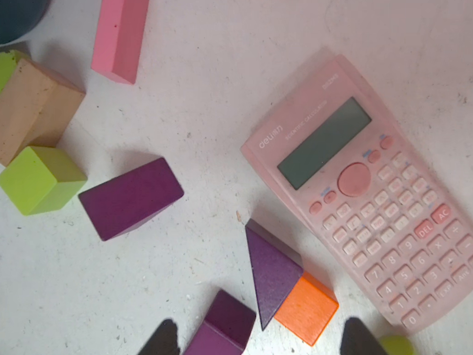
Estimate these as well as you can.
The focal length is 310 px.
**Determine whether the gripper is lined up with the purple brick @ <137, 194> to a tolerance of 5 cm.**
no

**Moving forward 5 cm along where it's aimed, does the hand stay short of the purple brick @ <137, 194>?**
yes

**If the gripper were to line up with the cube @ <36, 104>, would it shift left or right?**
left

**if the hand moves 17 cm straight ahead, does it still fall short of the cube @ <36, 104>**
no

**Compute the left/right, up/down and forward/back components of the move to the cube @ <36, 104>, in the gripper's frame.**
left by 13.9 cm, up by 3.1 cm, forward by 12.2 cm

